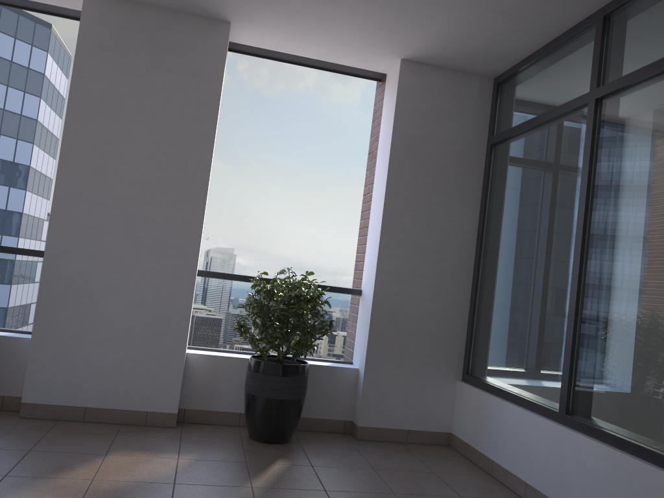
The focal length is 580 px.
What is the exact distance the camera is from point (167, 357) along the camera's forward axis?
3980 mm

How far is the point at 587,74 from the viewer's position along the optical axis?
3.43m

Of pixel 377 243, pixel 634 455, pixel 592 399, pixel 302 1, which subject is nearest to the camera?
pixel 634 455

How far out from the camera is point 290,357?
13.9 feet

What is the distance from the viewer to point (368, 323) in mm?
4326

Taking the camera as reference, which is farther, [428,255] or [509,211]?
[428,255]

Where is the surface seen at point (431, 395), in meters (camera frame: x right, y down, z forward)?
(0.76, 1.12, 4.39)

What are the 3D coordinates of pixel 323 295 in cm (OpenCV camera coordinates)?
(-7, 37, 458)

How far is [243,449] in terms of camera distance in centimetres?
368

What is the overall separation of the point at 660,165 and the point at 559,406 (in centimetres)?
140

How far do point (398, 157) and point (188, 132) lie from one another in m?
1.56

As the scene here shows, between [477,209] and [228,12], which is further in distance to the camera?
[477,209]

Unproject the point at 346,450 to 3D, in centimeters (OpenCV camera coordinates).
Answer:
(10, 138, 395)

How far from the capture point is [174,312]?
400cm

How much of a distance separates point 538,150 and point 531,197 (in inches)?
12.6

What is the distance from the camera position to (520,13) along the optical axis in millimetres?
3527

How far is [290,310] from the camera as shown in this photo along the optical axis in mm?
3746

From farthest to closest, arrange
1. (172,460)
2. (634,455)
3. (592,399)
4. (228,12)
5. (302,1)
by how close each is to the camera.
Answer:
(228,12), (302,1), (172,460), (592,399), (634,455)

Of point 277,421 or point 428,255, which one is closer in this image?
point 277,421

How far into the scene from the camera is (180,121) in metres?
4.06

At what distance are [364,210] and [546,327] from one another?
1.91 metres

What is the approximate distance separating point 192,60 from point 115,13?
592 millimetres

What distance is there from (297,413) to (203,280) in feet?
4.09
